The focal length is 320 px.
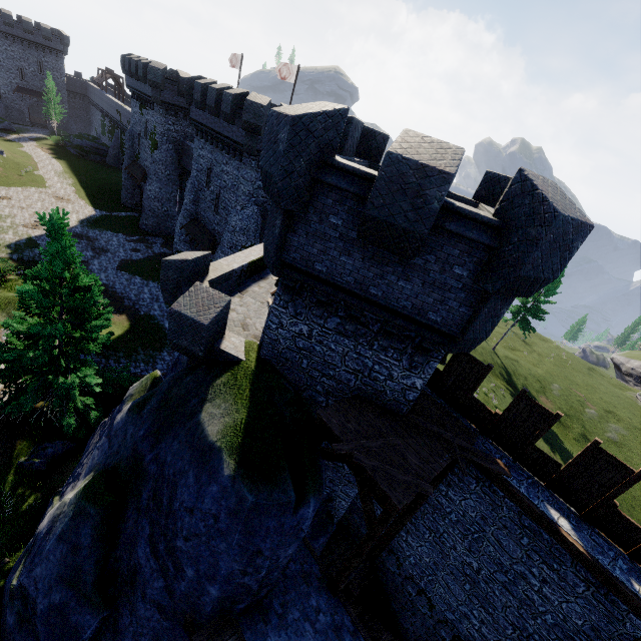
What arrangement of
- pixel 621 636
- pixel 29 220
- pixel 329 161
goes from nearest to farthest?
1. pixel 329 161
2. pixel 621 636
3. pixel 29 220

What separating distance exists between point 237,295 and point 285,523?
9501mm

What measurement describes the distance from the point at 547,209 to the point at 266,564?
1024 cm

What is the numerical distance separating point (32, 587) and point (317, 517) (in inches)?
360

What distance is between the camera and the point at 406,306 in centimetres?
767

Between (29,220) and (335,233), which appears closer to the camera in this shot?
(335,233)

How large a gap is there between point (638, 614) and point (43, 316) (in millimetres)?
20456

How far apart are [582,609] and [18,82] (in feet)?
318

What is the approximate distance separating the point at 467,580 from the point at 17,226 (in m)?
43.2

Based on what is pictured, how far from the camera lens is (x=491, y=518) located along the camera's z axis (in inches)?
366

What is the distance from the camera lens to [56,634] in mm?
9656

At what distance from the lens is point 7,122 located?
180ft

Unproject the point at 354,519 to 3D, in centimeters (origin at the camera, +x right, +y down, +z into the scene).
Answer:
(143, 849, 1368)

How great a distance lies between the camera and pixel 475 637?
10195mm

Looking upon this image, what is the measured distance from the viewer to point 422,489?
756cm

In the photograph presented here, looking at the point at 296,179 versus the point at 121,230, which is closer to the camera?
the point at 296,179

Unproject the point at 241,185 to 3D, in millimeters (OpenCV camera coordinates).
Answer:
(-5918, -10140, 24125)

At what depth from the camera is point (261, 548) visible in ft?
26.9

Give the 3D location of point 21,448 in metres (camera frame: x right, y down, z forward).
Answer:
(-13.90, 5.94, 14.90)

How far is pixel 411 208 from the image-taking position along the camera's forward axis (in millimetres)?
6301

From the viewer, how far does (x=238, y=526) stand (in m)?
8.00

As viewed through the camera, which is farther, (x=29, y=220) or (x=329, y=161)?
(x=29, y=220)

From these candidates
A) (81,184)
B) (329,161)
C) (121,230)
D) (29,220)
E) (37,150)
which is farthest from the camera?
(37,150)
